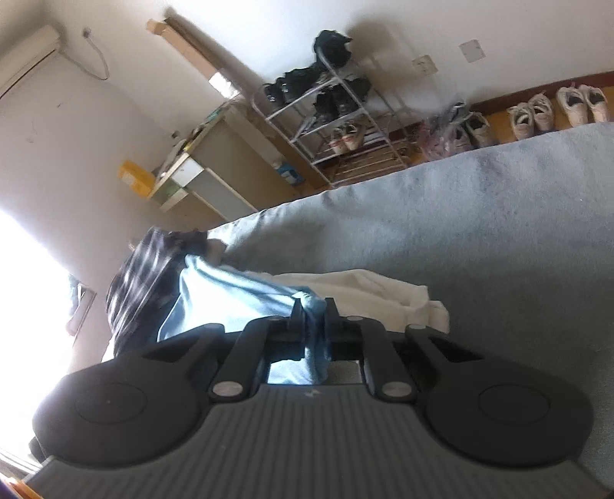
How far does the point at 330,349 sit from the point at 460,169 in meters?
0.30

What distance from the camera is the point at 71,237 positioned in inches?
56.71

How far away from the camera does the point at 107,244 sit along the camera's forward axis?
1627 mm

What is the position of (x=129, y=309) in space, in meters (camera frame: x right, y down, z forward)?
(-0.319, 0.124, 0.416)

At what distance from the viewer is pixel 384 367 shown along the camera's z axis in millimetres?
63

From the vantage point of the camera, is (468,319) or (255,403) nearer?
(255,403)

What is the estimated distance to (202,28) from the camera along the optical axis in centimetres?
110.5

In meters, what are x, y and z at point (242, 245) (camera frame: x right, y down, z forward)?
(-0.145, 0.015, 0.584)

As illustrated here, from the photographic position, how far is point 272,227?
1.778 ft

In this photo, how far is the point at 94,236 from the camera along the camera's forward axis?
1563mm

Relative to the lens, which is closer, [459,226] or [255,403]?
[255,403]

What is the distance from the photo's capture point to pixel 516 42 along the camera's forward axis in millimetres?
700

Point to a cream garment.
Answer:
[380,292]

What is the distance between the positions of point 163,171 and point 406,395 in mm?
1795

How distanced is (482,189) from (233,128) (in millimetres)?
1450

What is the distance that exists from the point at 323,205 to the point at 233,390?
1.381ft

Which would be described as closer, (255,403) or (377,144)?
(255,403)

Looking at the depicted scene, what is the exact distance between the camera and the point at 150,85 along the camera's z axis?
1.49m
